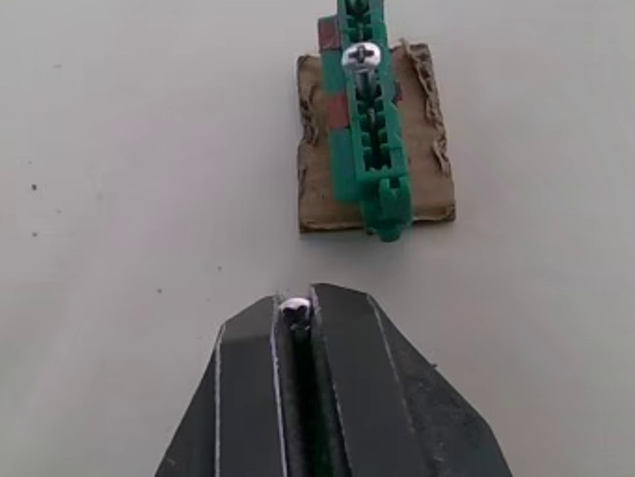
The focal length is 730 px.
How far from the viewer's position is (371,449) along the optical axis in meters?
0.065

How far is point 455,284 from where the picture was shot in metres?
0.120

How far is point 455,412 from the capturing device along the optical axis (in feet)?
0.232

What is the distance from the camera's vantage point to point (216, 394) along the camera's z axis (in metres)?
0.073

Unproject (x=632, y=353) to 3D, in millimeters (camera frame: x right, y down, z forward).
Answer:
(46, 17, 112)

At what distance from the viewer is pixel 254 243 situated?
130mm

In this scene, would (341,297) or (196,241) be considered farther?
(196,241)

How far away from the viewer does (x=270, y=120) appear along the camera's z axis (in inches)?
5.61

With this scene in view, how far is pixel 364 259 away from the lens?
12.6cm

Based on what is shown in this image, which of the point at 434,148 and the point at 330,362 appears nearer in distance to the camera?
the point at 330,362

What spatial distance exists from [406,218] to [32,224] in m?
0.072

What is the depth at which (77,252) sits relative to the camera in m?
0.133

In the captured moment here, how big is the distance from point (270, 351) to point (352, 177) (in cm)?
4.8

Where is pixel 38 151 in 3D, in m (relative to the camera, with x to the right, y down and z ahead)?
(-0.058, -0.018, 0.147)

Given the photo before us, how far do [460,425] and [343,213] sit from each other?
0.207 ft

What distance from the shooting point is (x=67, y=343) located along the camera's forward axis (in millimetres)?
124

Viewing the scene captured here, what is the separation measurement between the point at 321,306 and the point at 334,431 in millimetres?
23

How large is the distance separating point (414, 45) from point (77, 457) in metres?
0.096

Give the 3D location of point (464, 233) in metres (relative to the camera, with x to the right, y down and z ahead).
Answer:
(0.024, -0.001, 0.125)
